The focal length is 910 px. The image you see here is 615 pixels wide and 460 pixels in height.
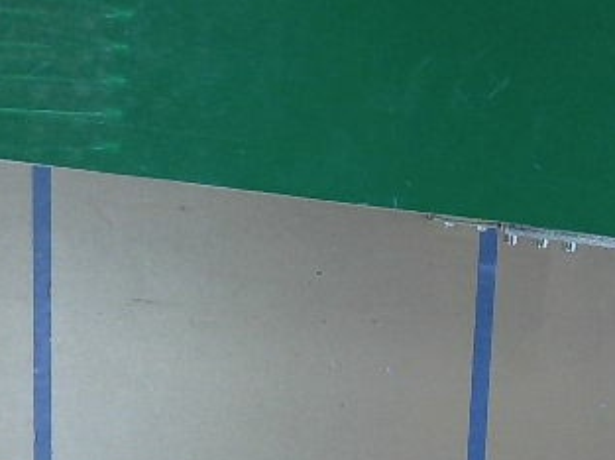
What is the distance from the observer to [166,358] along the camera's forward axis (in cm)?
51.7

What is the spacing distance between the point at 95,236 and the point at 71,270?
0.023 meters

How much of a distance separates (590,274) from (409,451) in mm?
143

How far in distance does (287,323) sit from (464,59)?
7.01 inches

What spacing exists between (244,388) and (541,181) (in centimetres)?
20.6

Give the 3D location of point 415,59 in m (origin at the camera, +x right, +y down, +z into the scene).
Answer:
(0.051, -0.079, 0.427)

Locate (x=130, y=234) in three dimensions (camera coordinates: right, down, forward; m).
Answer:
(-0.097, 0.003, 0.514)

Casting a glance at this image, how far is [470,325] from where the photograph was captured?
0.501 metres

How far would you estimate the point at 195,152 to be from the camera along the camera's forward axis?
1.431 ft

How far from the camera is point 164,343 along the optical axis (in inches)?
20.34

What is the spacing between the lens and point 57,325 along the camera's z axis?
1.709ft

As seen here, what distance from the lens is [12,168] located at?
1.696 feet

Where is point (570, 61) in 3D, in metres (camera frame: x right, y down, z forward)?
(0.123, -0.079, 0.420)

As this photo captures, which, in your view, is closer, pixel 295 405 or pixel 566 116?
pixel 566 116

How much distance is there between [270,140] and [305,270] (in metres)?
0.099

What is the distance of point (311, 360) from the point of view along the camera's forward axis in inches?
20.09

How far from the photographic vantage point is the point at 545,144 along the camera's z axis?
422 mm

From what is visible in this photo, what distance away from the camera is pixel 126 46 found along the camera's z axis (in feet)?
1.442

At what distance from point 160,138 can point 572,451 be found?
0.283 metres

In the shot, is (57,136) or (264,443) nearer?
(57,136)
